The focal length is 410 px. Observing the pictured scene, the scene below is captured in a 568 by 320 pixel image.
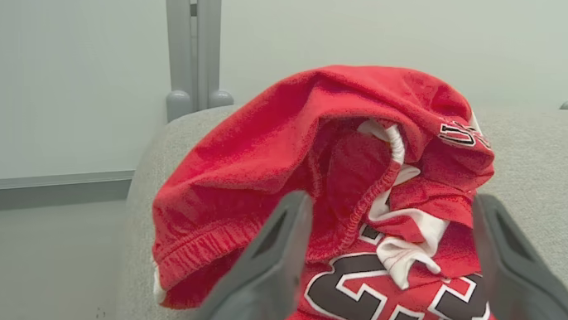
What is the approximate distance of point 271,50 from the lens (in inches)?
28.72

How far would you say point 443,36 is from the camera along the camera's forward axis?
30.54 inches

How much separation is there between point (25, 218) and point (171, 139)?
1.565 ft

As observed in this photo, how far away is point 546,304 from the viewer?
0.215 feet

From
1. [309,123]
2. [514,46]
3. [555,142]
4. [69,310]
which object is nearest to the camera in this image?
[309,123]

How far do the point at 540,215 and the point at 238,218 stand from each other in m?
0.272

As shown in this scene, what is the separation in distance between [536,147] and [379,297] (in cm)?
34.8

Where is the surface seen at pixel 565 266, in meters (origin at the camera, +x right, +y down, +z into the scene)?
(0.214, 0.083, 0.273)

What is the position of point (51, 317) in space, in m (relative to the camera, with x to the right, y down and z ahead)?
(-0.309, 0.214, 0.615)

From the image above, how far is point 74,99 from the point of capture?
0.709m

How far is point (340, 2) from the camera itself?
2.304ft

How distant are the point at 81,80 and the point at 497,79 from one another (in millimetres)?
808

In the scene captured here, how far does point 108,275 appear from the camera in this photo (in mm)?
681

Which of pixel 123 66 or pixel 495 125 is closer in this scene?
pixel 495 125

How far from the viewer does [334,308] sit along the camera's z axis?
209 millimetres

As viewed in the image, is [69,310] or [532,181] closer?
[532,181]

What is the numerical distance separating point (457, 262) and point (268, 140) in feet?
0.381

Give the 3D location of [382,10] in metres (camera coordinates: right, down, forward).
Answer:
(0.177, -0.272, 0.723)

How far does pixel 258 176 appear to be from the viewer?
7.52 inches

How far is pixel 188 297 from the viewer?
0.771 feet

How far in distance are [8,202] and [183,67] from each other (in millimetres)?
387

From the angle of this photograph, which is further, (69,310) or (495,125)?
(69,310)

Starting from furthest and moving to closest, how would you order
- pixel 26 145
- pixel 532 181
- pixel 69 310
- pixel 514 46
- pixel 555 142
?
pixel 514 46 > pixel 26 145 > pixel 69 310 > pixel 555 142 > pixel 532 181
